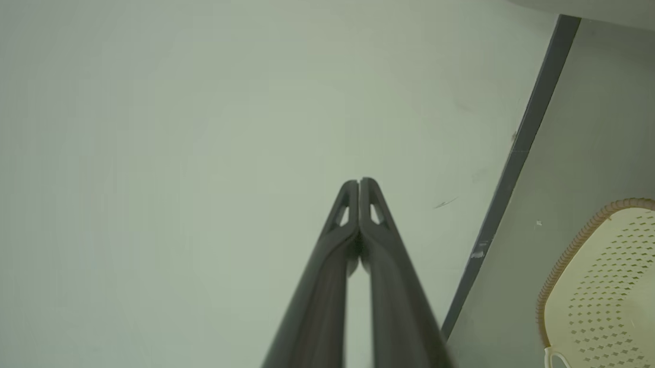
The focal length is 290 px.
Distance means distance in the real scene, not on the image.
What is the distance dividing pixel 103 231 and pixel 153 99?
0.286m

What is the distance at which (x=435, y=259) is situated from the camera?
0.789 m

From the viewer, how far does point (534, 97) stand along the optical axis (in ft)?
1.873

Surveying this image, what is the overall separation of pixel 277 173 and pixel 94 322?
56.7 centimetres

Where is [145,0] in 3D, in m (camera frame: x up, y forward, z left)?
(0.251, 0.424, 0.249)

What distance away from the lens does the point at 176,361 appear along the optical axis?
0.808 meters

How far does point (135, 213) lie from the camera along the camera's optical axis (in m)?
0.572

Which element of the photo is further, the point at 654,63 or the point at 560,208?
the point at 560,208

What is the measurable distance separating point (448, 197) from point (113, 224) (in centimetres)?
70.6

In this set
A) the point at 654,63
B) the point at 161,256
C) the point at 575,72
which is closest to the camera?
the point at 654,63

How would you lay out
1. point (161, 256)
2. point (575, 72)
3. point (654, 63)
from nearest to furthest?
point (654, 63) → point (575, 72) → point (161, 256)

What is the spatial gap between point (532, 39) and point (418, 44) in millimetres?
227

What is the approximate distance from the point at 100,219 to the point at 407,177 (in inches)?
23.98

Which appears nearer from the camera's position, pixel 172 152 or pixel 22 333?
pixel 172 152

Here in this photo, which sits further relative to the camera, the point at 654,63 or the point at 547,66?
the point at 547,66

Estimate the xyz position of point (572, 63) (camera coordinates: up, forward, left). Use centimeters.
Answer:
(20.9, 48.6, -42.3)

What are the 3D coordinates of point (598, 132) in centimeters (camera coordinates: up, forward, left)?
(8.5, 44.6, -43.8)

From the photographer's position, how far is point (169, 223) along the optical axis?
1.955 feet

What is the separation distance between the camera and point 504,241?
673mm

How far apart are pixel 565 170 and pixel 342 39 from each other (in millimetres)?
459

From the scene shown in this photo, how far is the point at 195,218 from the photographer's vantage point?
0.603 meters

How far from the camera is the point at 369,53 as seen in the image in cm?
50.6

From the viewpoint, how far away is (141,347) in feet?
2.471
